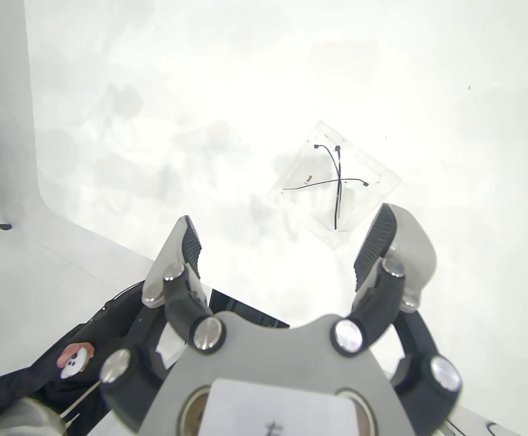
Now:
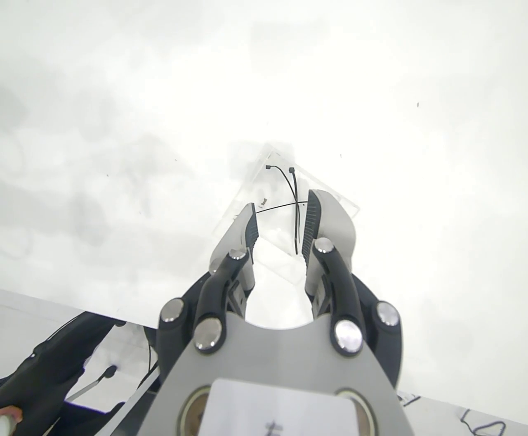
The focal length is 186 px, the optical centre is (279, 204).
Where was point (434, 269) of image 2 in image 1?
[485, 259]
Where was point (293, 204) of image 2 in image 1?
[335, 180]
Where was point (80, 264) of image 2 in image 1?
[159, 222]
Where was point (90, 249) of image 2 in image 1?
[168, 211]
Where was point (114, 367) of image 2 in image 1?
hidden
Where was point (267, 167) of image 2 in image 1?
[315, 146]
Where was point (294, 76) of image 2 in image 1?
[346, 66]
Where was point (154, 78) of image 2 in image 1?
[231, 75]
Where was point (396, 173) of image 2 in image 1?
[443, 153]
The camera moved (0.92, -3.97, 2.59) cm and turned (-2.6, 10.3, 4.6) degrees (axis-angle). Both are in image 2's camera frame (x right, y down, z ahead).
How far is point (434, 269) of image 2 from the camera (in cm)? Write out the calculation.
Match in image 1: (485, 259)
Lens distortion: small
Corrected for the turn = (485, 259) rotated by (2.6, -10.3, -4.6) degrees = (424, 230)
Shift in y = 230 - 269 = -39 px
Pixels from centre = 230 - 204 = 26 px
Depth = (focal length * move down - pixels from centre * move ahead) / shift = (186 * (-3.97) - 26 * 2.59) / (-39) = (-738.42 - 67.34) / (-39) = -805.76 / (-39) = 20.7 cm
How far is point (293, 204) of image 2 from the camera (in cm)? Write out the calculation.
Match in image 1: (335, 180)
Lens distortion: small
Corrected for the turn = (335, 180) rotated by (2.6, -10.3, -4.6) degrees = (298, 169)
Shift in y = 169 - 204 = -35 px
Pixels from centre = 169 - 204 = -35 px
Depth = (focal length * move down - pixels from centre * move ahead) / shift = (186 * (-3.97) - (-35) * 2.59) / (-35) = (-738.42 - (-90.65)) / (-35) = -647.77 / (-35) = 18.5 cm
